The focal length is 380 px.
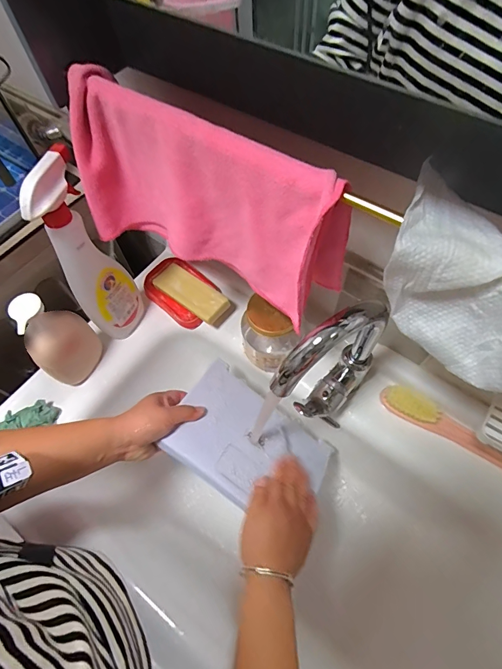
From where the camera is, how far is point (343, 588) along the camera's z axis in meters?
0.539

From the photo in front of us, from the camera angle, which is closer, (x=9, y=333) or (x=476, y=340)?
(x=476, y=340)

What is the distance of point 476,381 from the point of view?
0.990ft

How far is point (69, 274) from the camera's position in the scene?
0.485 metres

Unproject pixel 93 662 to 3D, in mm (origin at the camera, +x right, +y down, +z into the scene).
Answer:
(-99, 206, 235)

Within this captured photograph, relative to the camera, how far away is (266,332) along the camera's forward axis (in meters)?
0.505

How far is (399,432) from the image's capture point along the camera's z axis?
562 mm

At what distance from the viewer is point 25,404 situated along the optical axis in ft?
1.856

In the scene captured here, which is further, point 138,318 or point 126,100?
point 138,318

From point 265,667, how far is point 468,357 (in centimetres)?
31.6

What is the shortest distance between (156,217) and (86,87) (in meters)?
0.151

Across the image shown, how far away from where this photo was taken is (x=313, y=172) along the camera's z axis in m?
0.285

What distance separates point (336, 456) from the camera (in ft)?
2.079

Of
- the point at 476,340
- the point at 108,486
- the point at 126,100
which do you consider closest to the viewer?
the point at 476,340

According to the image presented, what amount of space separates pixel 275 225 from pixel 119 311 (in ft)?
1.070

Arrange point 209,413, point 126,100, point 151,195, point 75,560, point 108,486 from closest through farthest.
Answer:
point 126,100, point 75,560, point 151,195, point 209,413, point 108,486

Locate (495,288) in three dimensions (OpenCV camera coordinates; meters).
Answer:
(0.168, -0.031, 0.257)

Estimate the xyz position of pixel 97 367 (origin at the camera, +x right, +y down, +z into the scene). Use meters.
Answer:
(-0.245, 0.052, 0.598)

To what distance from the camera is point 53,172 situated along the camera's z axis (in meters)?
0.395

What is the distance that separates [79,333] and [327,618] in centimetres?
51.9

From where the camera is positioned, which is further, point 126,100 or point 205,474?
point 205,474

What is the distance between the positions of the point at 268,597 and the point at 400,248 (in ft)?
1.164

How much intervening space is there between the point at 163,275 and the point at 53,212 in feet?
0.803
